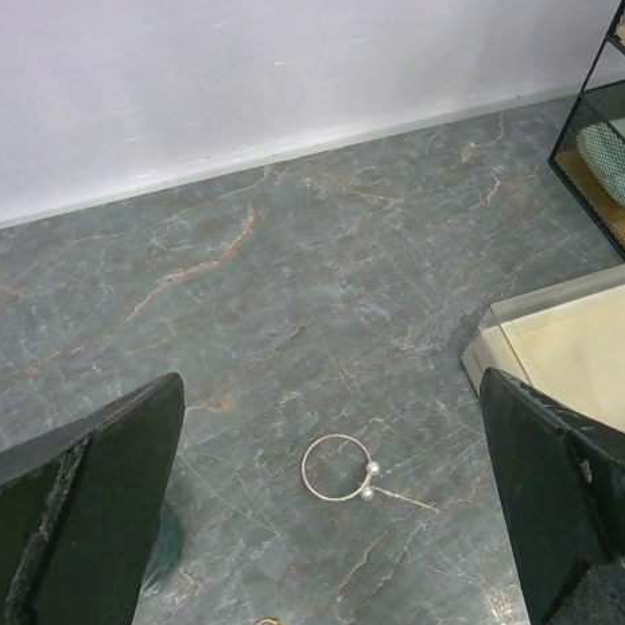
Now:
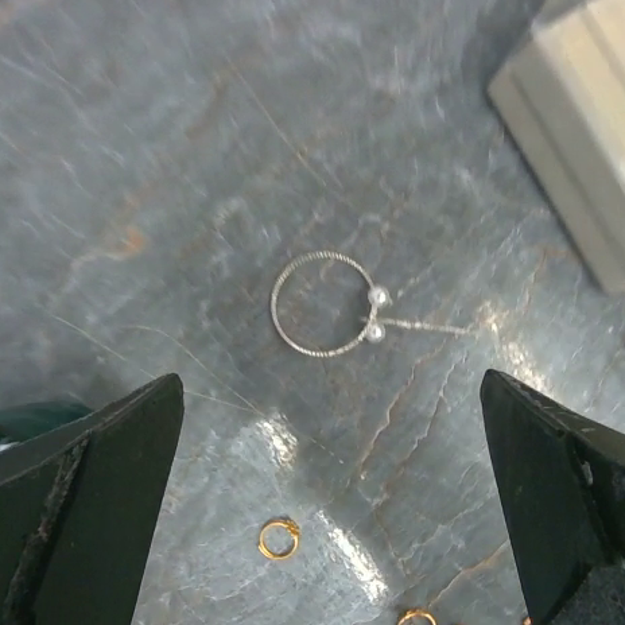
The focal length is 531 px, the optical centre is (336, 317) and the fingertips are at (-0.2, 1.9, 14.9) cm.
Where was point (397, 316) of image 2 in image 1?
[384, 486]
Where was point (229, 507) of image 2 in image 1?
[238, 600]
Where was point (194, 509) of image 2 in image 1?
[212, 596]
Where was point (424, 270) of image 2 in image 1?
[407, 459]
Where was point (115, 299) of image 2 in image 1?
[204, 436]
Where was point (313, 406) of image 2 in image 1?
[315, 537]
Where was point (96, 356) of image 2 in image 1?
[181, 470]
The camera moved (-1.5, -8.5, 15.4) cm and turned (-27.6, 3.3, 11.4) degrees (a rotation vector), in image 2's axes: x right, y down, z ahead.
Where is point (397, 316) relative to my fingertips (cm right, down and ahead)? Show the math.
Same point in image 1: (384, 486)
Lens distortion: small
Corrected for the turn = (384, 486) rotated by (27.6, -3.3, -11.4) degrees = (358, 216)
Shift in y = 216 − 316 = -100 px
Pixels from centre = 216 − 317 = -101 px
Depth = (focal length × move down − pixels from centre × move ahead) / shift = (531 × (-8.5) − (-101) × 15.4) / (-100) = (-4513.5 − (-1555.4)) / (-100) = -2958.1 / (-100) = 29.6 cm
Right of the camera = (x − centre x) × depth / focal length = (397 − 336) × 29.6 / 531 = 3.4 cm
Down from the camera = (y − centre y) × depth / focal length = (316 − 317) × 29.6 / 531 = -0.1 cm
Offset = (right, down, depth) − fingertips = (3.4, -0.1, 29.6) − (-0.2, 1.9, 14.9) = (3.6, -2.0, 14.7) cm
Between the fingers? no
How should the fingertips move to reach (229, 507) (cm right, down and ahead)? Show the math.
Same point in image 1: (238, 600)
Lens distortion: small
Corrected for the turn = (238, 600) rotated by (27.6, -3.3, -11.4) degrees = (248, 338)
Shift in y = 338 − 507 = -169 px
Pixels from centre = 338 − 317 = 21 px
Depth = (focal length × move down − pixels from centre × move ahead) / shift = (531 × (-8.5) − 21 × 15.4) / (-169) = (-4513.5 − 323.4) / (-169) = -4836.9 / (-169) = 28.6 cm
Right of the camera = (x − centre x) × depth / focal length = (229 − 336) × 28.6 / 531 = -5.8 cm
Down from the camera = (y − centre y) × depth / focal length = (507 − 317) × 28.6 / 531 = 10.2 cm
Offset = (right, down, depth) − fingertips = (-5.8, 10.2, 28.6) − (-0.2, 1.9, 14.9) = (-5.6, 8.3, 13.7) cm
Between the fingers? no
